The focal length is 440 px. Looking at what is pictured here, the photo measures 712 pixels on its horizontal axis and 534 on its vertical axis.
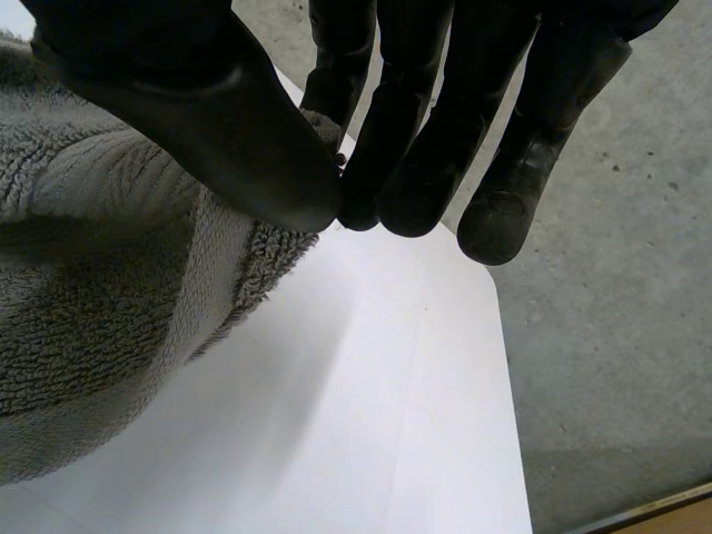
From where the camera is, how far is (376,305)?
0.371m

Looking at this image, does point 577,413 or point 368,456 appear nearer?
point 368,456

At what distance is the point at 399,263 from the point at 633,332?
1.486 feet

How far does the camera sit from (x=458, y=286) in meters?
0.525

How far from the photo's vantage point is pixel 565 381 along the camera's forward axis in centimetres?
73.5

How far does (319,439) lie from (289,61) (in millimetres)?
511

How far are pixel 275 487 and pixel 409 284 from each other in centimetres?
26.0

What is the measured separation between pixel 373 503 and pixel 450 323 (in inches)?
9.01

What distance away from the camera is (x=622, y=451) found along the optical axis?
0.781 metres

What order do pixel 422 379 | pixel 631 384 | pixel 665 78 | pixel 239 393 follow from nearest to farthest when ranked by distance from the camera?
1. pixel 239 393
2. pixel 422 379
3. pixel 665 78
4. pixel 631 384

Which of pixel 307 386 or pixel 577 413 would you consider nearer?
pixel 307 386

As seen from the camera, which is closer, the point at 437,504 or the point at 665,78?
the point at 437,504

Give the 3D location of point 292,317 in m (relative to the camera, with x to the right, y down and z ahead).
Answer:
(-0.040, 0.036, 0.291)

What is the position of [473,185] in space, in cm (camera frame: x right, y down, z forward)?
(17.1, -11.0, 61.7)

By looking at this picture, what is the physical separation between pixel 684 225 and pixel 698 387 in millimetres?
290

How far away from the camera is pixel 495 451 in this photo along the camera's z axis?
0.369m

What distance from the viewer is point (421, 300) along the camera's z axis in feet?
1.424

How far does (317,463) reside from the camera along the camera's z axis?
0.238 metres

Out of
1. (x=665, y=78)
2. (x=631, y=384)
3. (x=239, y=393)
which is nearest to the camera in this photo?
(x=239, y=393)

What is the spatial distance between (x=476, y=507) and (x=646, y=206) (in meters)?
0.481

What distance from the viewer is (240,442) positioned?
0.211 m

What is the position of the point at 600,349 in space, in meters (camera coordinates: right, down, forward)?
(0.396, 0.138, 0.694)

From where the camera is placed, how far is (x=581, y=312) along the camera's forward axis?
671mm
